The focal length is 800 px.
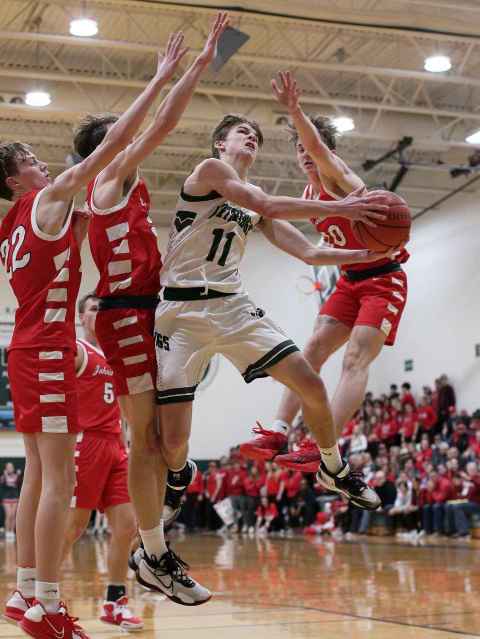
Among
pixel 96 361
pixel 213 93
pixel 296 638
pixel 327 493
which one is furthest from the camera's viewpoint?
pixel 327 493

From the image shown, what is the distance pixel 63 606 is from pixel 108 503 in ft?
7.58

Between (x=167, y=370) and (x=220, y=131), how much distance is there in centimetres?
159

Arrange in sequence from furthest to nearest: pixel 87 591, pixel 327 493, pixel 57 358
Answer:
pixel 327 493, pixel 87 591, pixel 57 358

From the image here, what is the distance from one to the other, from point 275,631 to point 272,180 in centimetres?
1667

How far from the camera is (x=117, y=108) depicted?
16.6 meters

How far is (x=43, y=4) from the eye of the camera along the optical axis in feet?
46.5

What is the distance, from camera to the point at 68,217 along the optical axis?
4.36 metres

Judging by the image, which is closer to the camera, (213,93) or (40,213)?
(40,213)

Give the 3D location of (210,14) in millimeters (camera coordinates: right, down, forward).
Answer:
(-511, -5253, 13711)

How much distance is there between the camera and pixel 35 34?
13.5 metres

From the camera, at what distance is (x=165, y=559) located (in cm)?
445

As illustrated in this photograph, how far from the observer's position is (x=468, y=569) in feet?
30.1

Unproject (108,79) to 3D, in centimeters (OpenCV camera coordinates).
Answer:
(-249, -456, 1511)

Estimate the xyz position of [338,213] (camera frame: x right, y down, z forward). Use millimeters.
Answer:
(517, -556, 4199)

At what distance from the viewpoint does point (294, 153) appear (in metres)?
20.1

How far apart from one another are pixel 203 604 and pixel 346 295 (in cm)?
323

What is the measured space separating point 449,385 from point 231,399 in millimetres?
6727

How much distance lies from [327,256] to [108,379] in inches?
98.9

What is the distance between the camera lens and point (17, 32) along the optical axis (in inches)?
528

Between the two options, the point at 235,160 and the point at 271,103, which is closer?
the point at 235,160

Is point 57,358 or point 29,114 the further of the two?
point 29,114

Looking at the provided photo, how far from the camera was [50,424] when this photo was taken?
4.06 m
